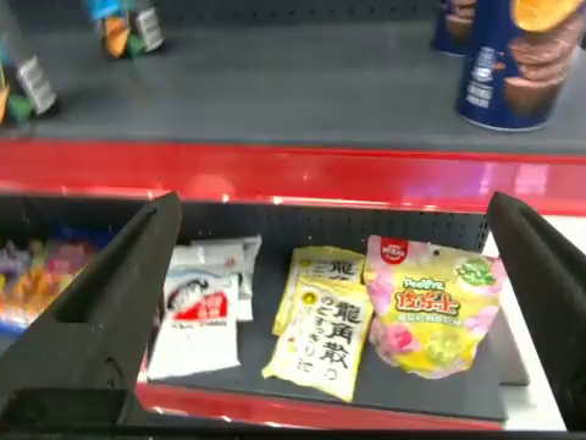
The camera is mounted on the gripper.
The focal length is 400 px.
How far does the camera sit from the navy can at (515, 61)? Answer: 24.0 centimeters
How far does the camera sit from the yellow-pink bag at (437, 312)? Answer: 51.8 centimeters
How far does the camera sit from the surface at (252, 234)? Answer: 77.5 centimeters
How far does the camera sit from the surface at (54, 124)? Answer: 32.2 centimeters
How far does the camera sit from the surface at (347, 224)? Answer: 72.0 centimeters
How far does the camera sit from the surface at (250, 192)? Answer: 28.3 centimeters
